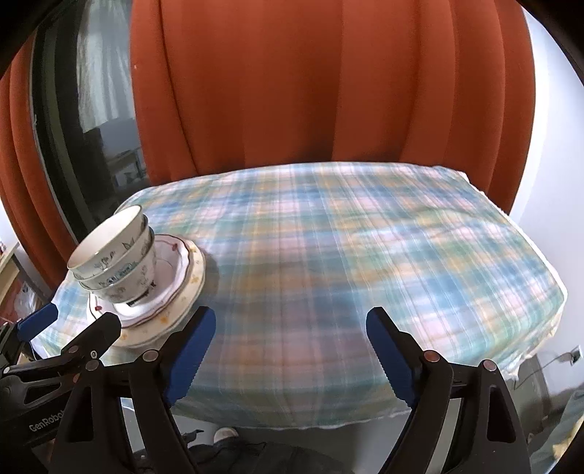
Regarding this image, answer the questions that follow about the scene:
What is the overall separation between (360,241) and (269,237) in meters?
0.156

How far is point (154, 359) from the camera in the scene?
0.224 ft

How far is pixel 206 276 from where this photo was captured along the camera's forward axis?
32.5 cm

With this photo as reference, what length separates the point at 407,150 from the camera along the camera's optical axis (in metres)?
0.610

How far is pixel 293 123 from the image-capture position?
57.1 cm

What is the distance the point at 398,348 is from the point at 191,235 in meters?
0.411

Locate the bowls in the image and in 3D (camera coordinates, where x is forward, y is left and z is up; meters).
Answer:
(109, 259), at (0.175, 0.184, -0.010)

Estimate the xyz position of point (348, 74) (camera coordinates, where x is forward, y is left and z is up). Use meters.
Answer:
(0.443, -0.150, 0.461)

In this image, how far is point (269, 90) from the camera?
1.616 ft

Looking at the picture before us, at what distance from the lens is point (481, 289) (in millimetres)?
263

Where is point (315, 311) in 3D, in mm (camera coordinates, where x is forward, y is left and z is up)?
(270, -30, -76)

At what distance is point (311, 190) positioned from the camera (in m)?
0.524

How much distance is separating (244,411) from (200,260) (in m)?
0.202

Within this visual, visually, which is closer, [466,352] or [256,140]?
[466,352]

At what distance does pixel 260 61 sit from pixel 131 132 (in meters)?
1.523

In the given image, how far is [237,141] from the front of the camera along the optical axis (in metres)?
0.595

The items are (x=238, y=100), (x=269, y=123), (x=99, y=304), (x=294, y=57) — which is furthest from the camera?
(x=269, y=123)

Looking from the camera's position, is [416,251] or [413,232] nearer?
[416,251]
